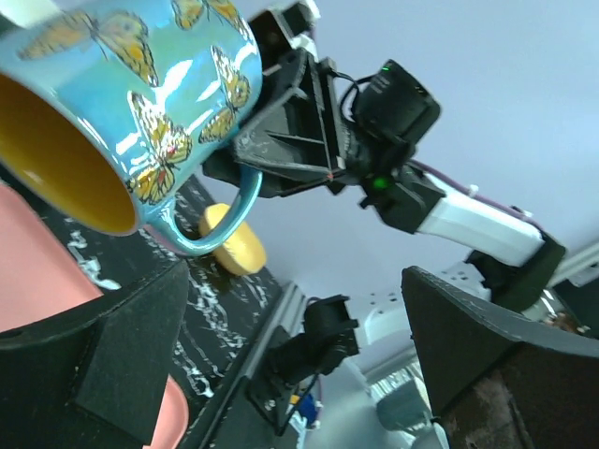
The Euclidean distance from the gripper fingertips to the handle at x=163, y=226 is 72 mm.
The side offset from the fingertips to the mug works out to 62 mm to the left.
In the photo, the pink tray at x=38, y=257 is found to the left of the gripper.
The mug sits 128 mm from the camera.
